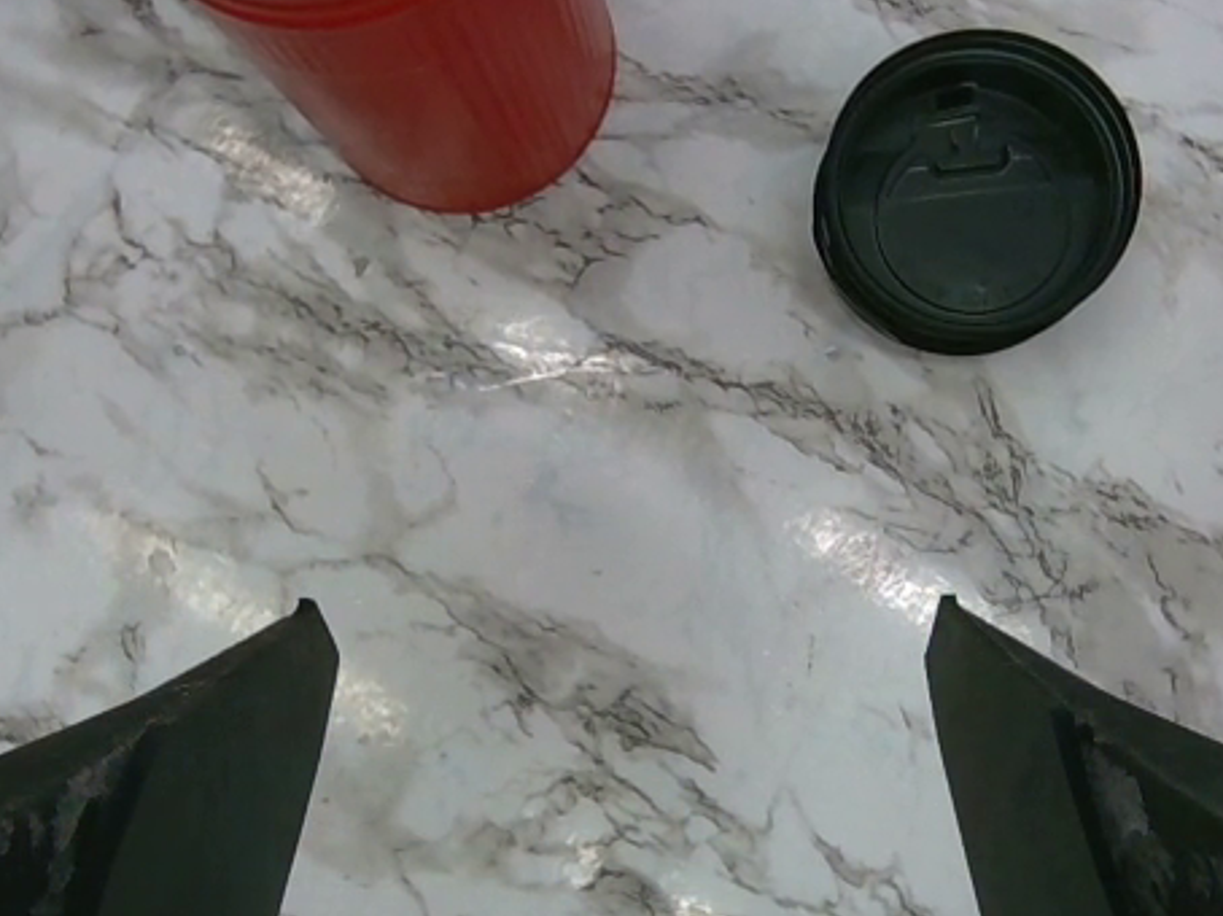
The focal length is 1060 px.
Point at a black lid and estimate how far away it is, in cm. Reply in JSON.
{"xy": [976, 200], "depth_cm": 32.2}
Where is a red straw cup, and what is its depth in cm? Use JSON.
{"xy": [443, 52], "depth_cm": 25.6}
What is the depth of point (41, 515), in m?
0.366
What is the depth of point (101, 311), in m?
0.369
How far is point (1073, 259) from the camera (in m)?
0.321
